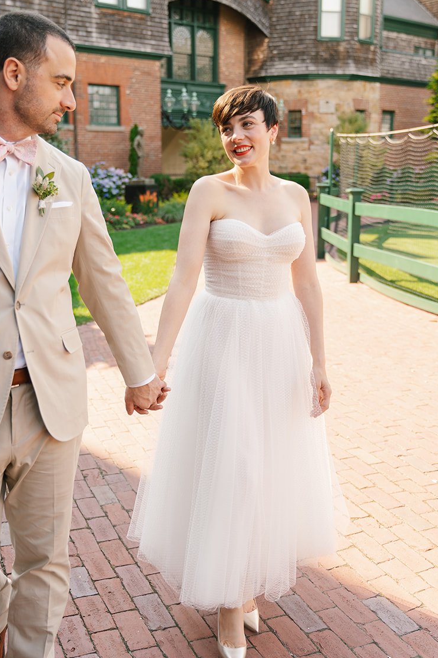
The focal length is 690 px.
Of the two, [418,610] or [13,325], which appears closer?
[13,325]

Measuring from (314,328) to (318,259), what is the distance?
1028 cm

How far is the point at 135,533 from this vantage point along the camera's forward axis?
3125mm

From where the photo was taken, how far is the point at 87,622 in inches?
123

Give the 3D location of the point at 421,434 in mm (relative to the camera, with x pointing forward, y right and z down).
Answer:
(5233, 1491, 777)

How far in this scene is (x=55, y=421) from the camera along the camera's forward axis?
7.36ft

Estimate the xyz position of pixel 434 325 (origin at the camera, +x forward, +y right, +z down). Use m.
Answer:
(8.51, 2.60, -0.05)

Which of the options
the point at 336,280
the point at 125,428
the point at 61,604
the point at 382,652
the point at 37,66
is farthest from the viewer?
the point at 336,280

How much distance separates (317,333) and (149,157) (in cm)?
1949

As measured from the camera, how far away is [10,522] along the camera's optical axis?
7.96ft

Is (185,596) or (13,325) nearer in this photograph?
(13,325)

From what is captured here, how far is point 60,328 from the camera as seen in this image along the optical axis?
227 centimetres

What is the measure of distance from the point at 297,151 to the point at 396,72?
6416 mm

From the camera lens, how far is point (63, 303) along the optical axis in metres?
2.31

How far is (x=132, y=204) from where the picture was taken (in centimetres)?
1999

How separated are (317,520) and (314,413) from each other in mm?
448

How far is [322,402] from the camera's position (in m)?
3.07

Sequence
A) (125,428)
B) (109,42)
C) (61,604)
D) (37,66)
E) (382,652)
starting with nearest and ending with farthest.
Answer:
1. (37,66)
2. (61,604)
3. (382,652)
4. (125,428)
5. (109,42)

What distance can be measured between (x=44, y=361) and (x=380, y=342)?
608 centimetres

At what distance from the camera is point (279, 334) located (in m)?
2.92

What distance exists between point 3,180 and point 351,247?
370 inches

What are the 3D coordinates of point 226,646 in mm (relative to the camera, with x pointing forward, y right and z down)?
(2861, 30, 1282)

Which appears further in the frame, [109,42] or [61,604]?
[109,42]
